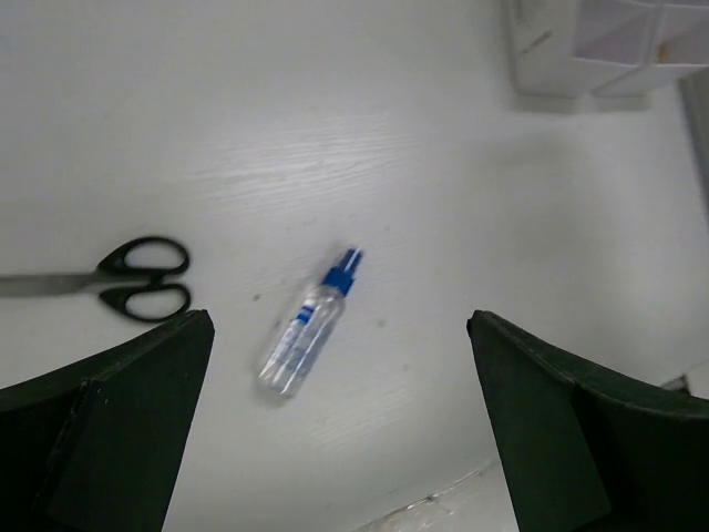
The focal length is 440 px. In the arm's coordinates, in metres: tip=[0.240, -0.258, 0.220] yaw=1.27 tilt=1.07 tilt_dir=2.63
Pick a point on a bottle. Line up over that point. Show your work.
Bottle: pixel (286, 368)
Going straight down, the gripper lands at: (257, 326)
Offset right in the picture ≈ 0.021 m
Offset up in the picture ≈ -0.032 m
Picture right, in the arm's axes = (cos(yaw), sin(yaw)) = (cos(1.27), sin(1.27)) = (0.296, 0.955)
Picture up, in the arm's axes = (-sin(yaw), cos(yaw)) = (-0.955, 0.296)
Move = offset right * picture right + offset up * picture up = 0.021 * (0.296, 0.955) + (-0.032) * (-0.955, 0.296) = (0.037, 0.011) m
Target = tip + move = (0.240, -0.258) + (0.037, 0.011) = (0.277, -0.247) m
Length of the move = sqrt(0.037^2 + 0.011^2) = 0.039 m
Lined up to begin with (within 0.02 m)? 0.039 >= 0.02, so no
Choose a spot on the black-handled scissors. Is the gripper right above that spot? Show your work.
Black-handled scissors: pixel (114, 270)
Going straight down, the gripper lands at: (257, 326)
Offset right in the picture ≈ -0.102 m
Offset up in the picture ≈ 0.039 m
Picture right, in the arm's axes = (cos(yaw), sin(yaw)) = (cos(1.27), sin(1.27)) = (0.296, 0.955)
Picture up, in the arm's axes = (-sin(yaw), cos(yaw)) = (-0.955, 0.296)
Move = offset right * picture right + offset up * picture up = -0.102 * (0.296, 0.955) + 0.039 * (-0.955, 0.296) = (-0.067, -0.086) m
Target = tip + move = (0.240, -0.258) + (-0.067, -0.086) = (0.173, -0.344) m
Length of the move = sqrt((-0.067)^2 + (-0.086)^2) = 0.109 m
Lined up (within 0.02 m)? 0.109 >= 0.02, so no
